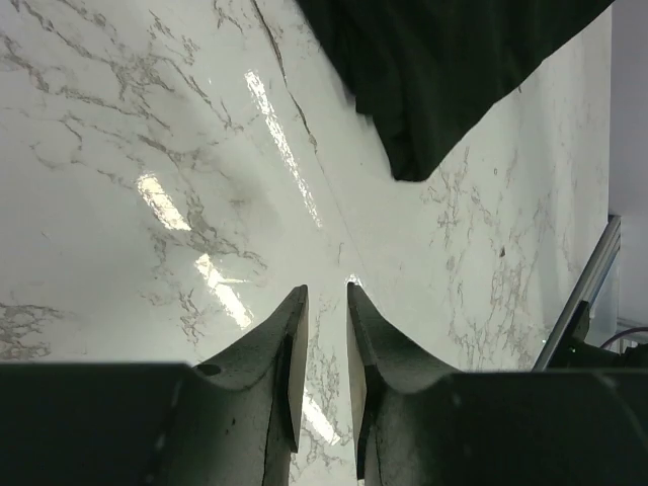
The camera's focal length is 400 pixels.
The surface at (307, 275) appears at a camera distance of 21.5 cm.
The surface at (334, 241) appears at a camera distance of 22.5 cm.
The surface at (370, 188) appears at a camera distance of 23.8 cm.
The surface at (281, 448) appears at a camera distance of 10.0 cm.
